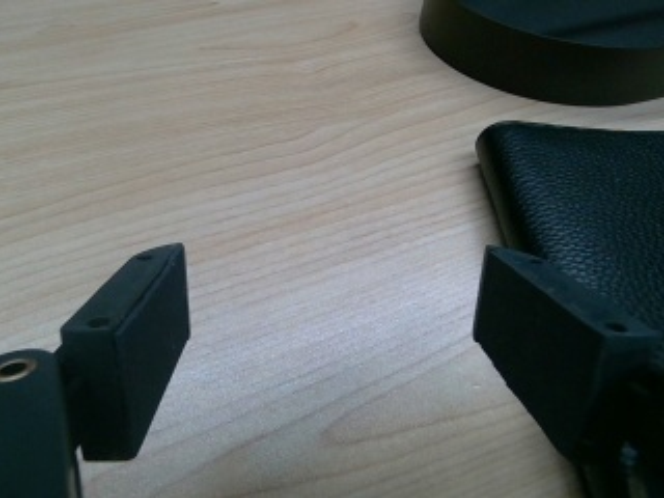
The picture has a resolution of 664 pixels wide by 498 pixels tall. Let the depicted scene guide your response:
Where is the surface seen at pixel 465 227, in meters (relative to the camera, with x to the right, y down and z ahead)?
(0.052, -0.008, 0.181)

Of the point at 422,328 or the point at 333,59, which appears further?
the point at 333,59

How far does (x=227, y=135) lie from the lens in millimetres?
207

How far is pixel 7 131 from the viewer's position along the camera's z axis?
0.198 meters

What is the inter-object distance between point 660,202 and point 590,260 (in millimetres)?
45

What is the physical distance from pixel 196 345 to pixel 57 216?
0.083 m

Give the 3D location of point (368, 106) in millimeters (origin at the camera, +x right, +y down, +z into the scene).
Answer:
(18, -71, 228)

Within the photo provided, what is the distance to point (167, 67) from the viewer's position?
0.240 metres

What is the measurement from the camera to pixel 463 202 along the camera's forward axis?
19.0cm

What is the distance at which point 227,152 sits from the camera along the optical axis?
199 millimetres

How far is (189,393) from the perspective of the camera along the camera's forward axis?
0.427 ft

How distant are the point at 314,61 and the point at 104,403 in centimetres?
22.7

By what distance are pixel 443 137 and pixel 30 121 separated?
19.7 cm

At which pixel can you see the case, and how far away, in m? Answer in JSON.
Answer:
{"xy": [617, 218], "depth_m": 0.165}

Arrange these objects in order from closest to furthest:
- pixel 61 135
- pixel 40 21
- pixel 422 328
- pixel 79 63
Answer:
1. pixel 422 328
2. pixel 61 135
3. pixel 79 63
4. pixel 40 21

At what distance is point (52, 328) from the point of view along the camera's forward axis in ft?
0.455

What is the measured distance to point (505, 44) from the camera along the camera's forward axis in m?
0.229

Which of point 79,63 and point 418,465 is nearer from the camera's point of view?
point 418,465
